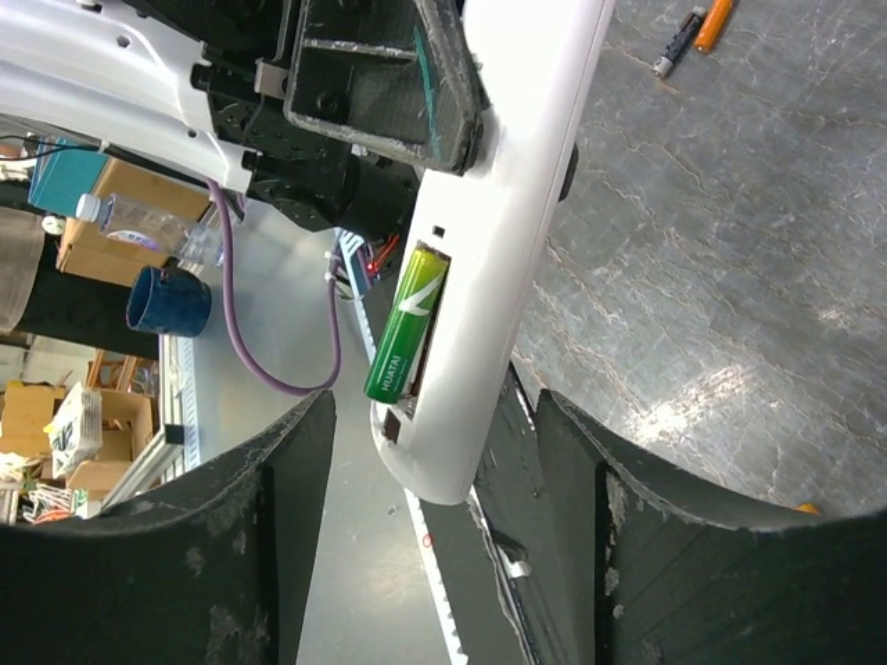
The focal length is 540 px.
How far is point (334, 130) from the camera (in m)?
0.150
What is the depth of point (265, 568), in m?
0.087
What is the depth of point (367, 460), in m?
0.459
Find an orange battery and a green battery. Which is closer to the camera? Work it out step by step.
Orange battery: at (715, 27), depth ≈ 31.8 cm
Green battery: at (426, 270), depth ≈ 14.0 cm
Compare the depths: 14.0 < 31.8
Closer to the camera: green battery
